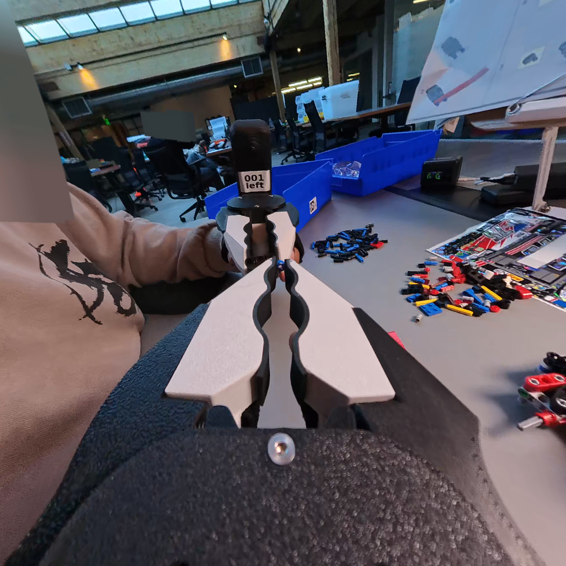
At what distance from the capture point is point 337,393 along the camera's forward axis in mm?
65

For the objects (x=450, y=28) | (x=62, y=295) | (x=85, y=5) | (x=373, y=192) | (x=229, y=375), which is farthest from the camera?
(x=85, y=5)

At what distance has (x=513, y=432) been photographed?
0.542 feet

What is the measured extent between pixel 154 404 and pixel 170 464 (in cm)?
1.8

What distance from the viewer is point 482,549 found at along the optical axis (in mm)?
38

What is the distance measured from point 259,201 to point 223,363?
10.02 inches

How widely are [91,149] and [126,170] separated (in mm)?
1834

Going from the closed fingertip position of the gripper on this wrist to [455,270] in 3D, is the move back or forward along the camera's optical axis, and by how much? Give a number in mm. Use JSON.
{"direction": "forward", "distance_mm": 155}

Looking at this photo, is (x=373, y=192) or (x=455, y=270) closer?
(x=455, y=270)

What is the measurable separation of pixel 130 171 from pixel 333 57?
4.133m

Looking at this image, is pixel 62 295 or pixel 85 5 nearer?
pixel 62 295

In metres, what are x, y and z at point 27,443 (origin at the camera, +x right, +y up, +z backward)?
(-0.172, -0.108, -0.160)

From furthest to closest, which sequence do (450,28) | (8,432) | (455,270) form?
(450,28) > (455,270) > (8,432)

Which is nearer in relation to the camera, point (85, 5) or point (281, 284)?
point (281, 284)

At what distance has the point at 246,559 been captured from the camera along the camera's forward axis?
3.7cm

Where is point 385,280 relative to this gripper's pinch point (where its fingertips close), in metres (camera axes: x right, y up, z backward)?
(0.142, -0.011, -0.177)

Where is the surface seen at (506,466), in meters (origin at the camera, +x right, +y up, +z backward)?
(0.143, -0.117, -0.152)

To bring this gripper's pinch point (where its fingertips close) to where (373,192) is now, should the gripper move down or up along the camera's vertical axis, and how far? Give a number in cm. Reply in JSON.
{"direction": "up", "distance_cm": 23.0}

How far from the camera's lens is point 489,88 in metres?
0.296

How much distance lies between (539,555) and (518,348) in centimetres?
14.6

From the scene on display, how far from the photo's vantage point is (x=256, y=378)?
69 millimetres

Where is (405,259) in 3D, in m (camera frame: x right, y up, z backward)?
(0.186, 0.036, -0.362)

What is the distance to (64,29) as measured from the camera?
4.614m

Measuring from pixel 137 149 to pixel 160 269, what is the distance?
5615 mm

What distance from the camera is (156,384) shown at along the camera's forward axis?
0.066 m

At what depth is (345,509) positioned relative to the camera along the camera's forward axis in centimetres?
4.2

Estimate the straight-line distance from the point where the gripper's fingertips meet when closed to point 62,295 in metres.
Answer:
0.230
